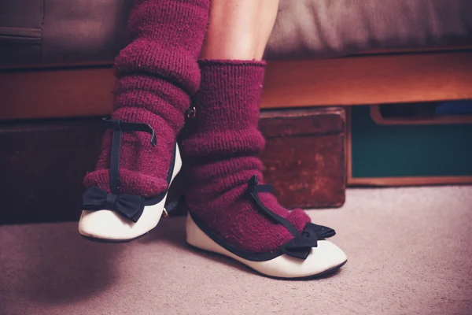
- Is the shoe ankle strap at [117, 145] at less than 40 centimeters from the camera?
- nope
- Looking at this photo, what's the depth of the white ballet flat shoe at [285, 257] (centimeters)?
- approximately 84.6 centimeters
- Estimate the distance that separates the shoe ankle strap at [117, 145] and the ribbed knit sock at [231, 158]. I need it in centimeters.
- approximately 17.0 centimeters
